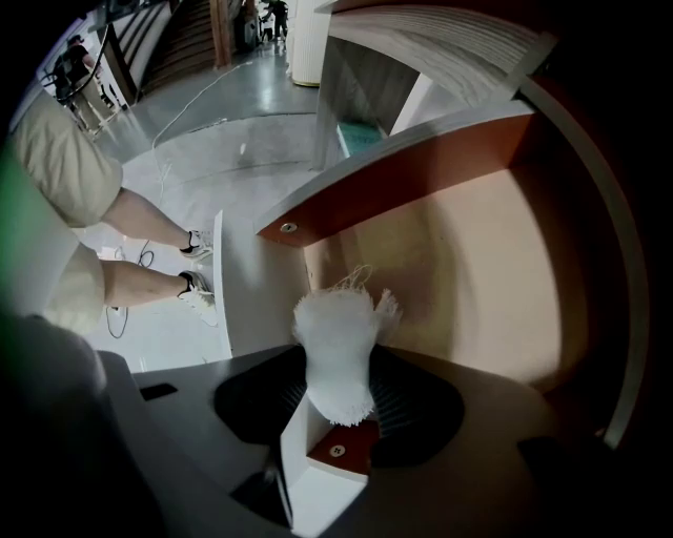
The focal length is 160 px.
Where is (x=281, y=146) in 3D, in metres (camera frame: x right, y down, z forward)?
(-0.267, -0.579, 0.629)

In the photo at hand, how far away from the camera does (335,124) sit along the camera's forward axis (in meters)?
0.518

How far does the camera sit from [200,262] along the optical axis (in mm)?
531

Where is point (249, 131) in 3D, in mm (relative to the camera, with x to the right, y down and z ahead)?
(-381, -593, 515)

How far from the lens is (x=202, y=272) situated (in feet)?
1.749

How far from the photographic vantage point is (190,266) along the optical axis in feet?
1.682

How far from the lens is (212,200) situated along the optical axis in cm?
62.6

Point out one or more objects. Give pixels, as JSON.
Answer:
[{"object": "open drawer", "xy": [473, 264]}]

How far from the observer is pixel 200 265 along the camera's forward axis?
0.532 metres

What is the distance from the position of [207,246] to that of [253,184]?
38.7 cm

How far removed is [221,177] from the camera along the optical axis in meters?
0.655

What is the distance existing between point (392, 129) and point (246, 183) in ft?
2.445

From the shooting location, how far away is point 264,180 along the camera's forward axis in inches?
27.45

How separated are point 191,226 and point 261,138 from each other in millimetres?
515
